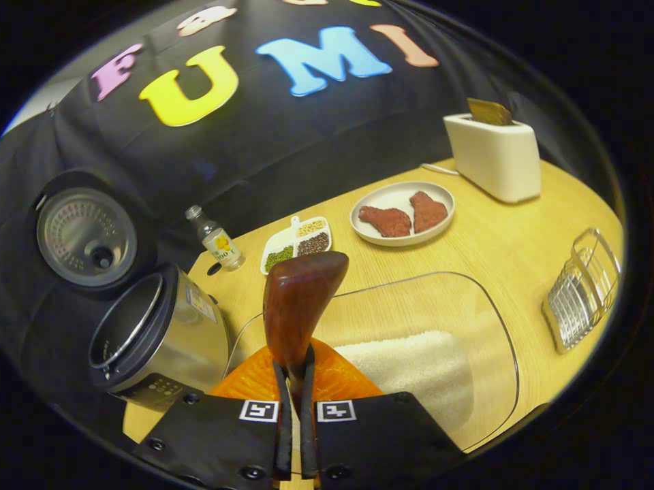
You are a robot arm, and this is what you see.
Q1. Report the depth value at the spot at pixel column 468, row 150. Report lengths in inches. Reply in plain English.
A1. The spot at pixel column 468, row 150 has a depth from the camera of 13.3 inches.

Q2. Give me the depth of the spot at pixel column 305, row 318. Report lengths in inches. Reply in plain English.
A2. By my estimate, the spot at pixel column 305, row 318 is 3.4 inches from the camera.

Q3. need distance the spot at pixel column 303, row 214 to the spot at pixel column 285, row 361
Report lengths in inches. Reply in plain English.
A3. In the real scene, the spot at pixel column 303, row 214 and the spot at pixel column 285, row 361 are separated by 22.5 inches, point to point.

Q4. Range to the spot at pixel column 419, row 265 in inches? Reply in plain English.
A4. From where the picture was taken, the spot at pixel column 419, row 265 is about 12.2 inches away.

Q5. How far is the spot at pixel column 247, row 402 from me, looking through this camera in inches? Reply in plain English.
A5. Relative to the camera, the spot at pixel column 247, row 402 sits at a depth of 2.3 inches.

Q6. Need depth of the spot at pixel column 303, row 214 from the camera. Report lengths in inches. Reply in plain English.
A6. The camera sees the spot at pixel column 303, row 214 at a depth of 25.1 inches.

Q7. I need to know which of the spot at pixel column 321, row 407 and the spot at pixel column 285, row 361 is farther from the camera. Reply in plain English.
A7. Looking at the spot at pixel column 321, row 407 and the spot at pixel column 285, row 361, the one further back is the spot at pixel column 285, row 361.

